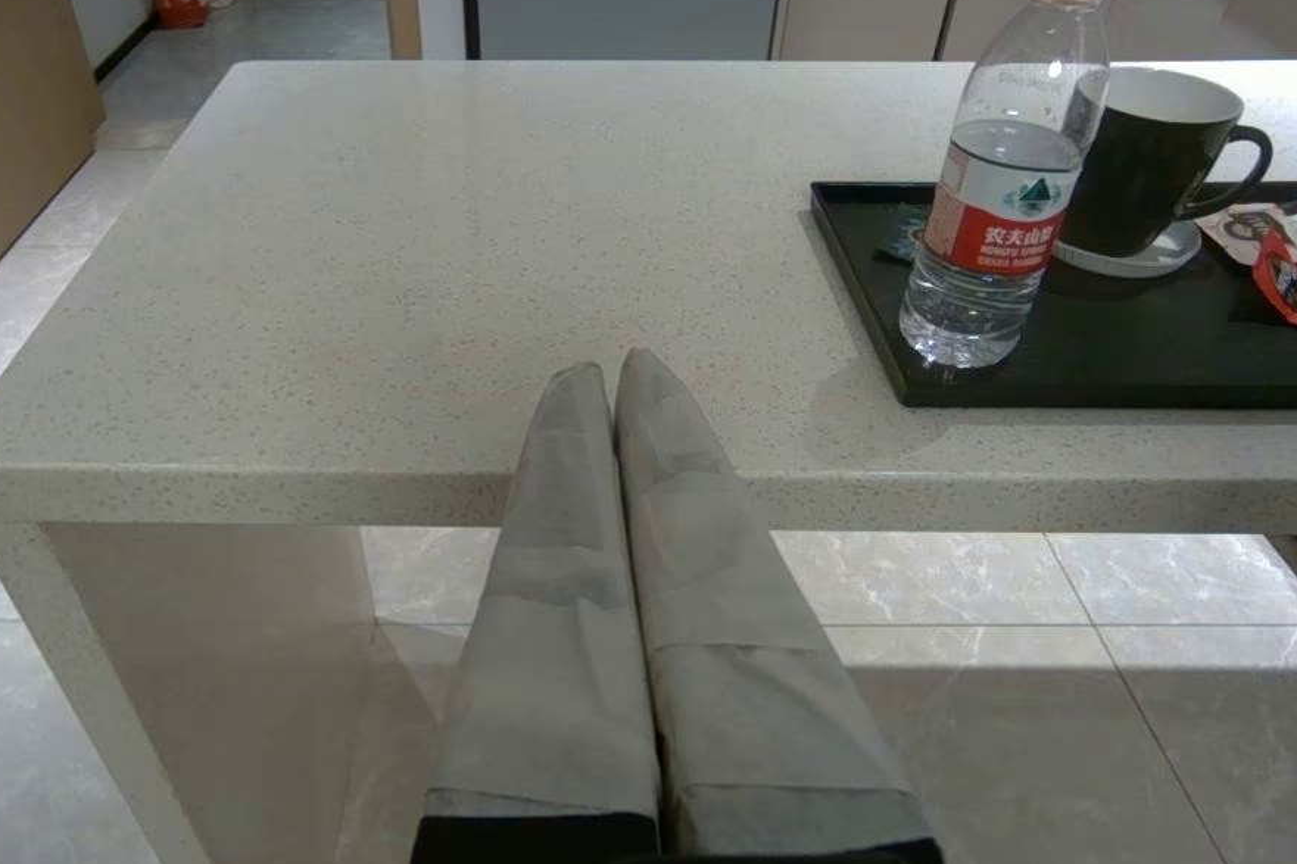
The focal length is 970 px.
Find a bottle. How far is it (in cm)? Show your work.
Position in the image: (1028, 115)
Endpoints: (953, 128), (1080, 170)
Span in the image = √((1080 - 953)² + (170 - 128)²) = 134 px
Real span ≈ 6.4 cm
Depth = focal length × real span / span in the image = 970 × 6.4 / 134 = 46.3 cm
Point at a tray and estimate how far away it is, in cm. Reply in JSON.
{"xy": [1178, 339], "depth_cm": 56.1}
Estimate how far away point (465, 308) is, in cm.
59.1
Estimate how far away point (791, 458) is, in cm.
48.4
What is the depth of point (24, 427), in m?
0.494
